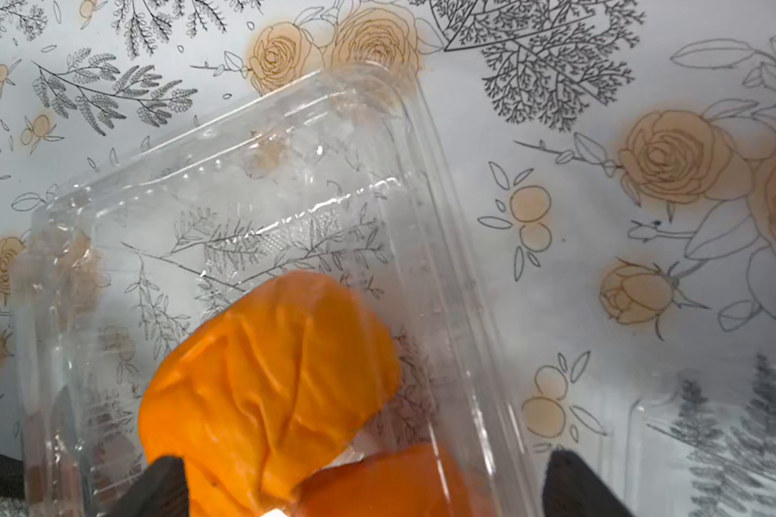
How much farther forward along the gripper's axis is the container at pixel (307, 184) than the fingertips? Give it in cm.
About 12.1 centimeters.

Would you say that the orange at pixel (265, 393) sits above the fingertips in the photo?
Yep.

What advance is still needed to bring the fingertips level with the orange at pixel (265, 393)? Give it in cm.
Still 4.2 centimeters.

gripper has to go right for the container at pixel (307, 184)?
nope

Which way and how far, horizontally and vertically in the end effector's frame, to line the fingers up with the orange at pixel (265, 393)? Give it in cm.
Move the gripper 2.6 centimeters left and 2.5 centimeters down.

